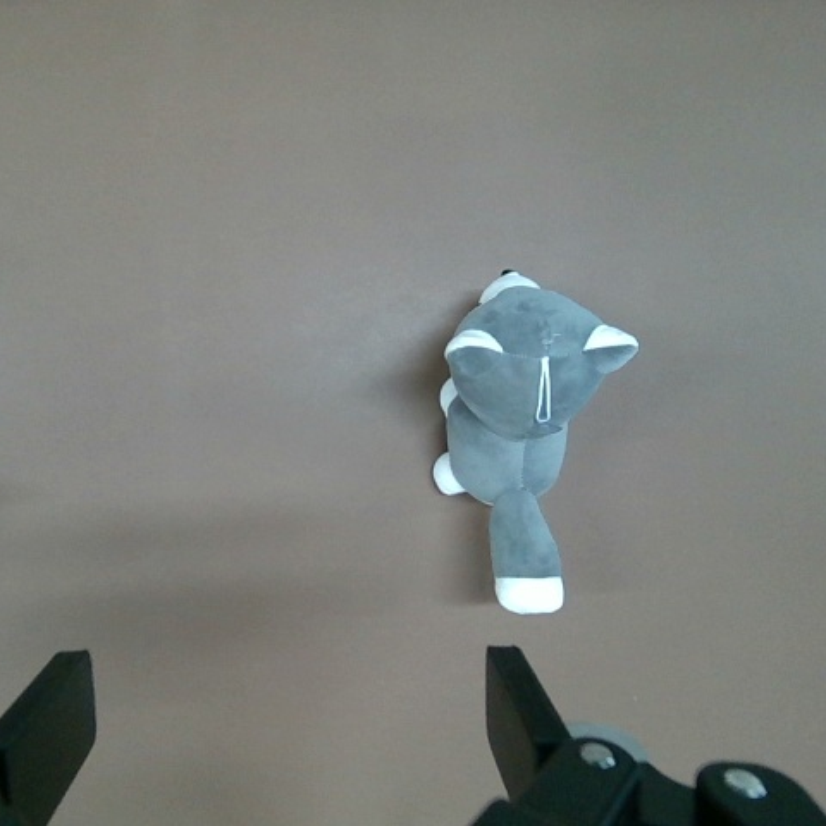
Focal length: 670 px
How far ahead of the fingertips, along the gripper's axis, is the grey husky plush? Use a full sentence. Moving straight along its axis, the tool tip reaches the level of the grey husky plush after 322 millimeters.
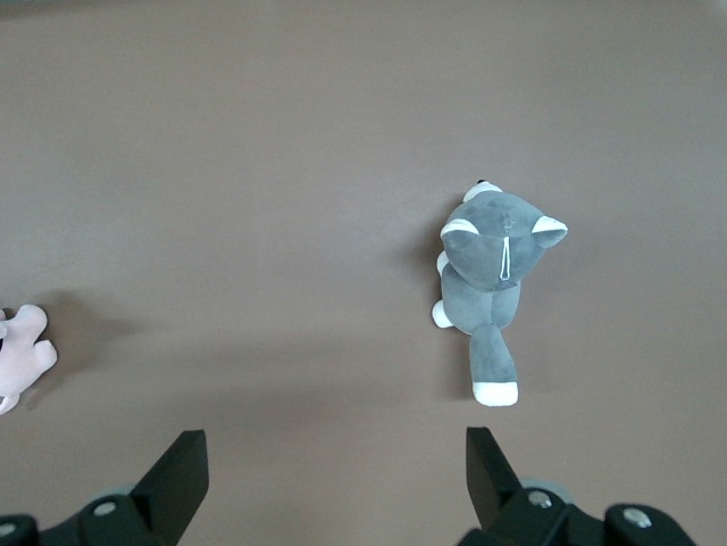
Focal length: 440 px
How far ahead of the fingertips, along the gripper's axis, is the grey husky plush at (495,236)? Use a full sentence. Moving straight along its axis, the tool tip reaches the level of the grey husky plush at (495,236) after 325 millimeters.
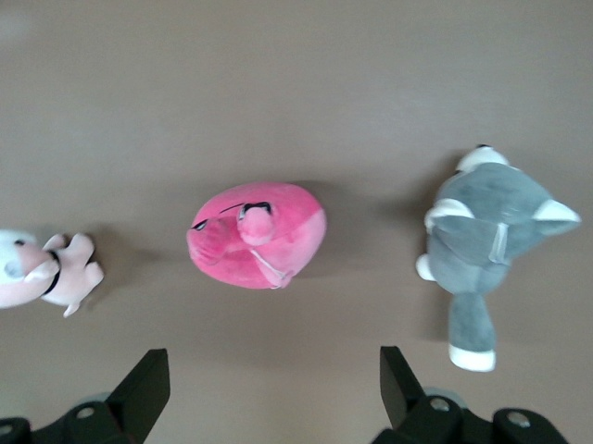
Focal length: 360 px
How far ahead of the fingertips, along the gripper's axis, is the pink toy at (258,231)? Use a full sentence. Moving straight along its axis, the tool tip reaches the level of the pink toy at (258,231) after 219 millimeters.
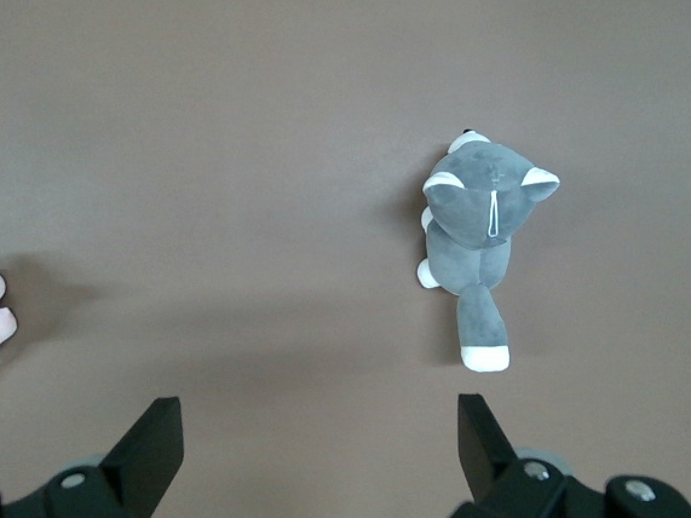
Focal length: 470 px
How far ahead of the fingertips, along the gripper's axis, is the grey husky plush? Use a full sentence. Moving straight along its axis, the tool tip reaches the level of the grey husky plush after 320 millimeters.
